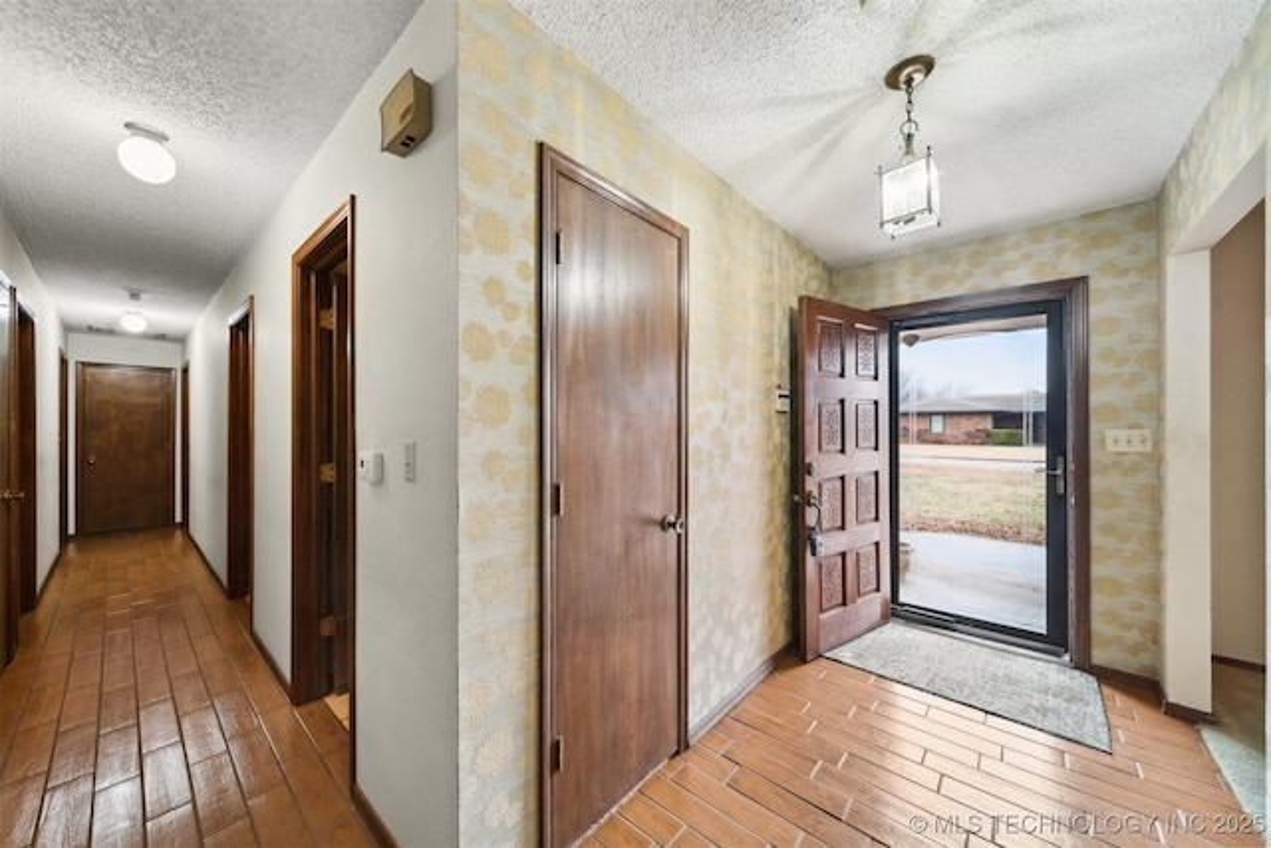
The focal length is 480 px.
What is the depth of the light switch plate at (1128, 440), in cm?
245.5
